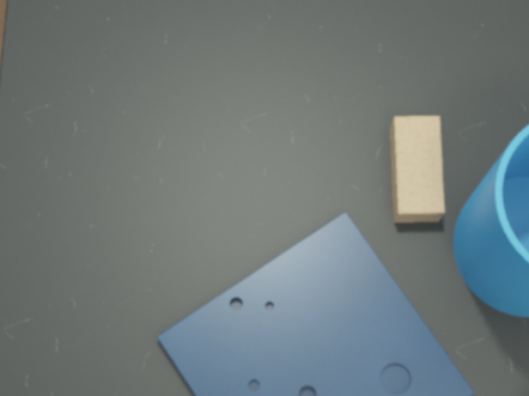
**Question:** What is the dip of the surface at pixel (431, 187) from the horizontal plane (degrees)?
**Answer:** 0

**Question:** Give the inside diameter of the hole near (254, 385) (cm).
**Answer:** 0.8

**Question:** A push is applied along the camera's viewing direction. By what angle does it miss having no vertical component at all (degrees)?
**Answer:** 75

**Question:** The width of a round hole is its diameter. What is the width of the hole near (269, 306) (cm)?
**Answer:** 0.7

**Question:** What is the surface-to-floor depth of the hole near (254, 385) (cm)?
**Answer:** 0.4

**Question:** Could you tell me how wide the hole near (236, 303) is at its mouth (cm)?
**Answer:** 1.0

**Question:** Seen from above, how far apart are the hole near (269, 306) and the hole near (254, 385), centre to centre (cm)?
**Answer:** 5.8

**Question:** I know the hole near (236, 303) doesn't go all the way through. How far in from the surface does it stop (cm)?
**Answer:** 0.7

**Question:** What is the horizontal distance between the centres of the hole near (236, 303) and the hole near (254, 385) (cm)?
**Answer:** 6.0

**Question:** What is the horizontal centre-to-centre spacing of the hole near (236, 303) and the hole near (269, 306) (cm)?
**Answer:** 2.4

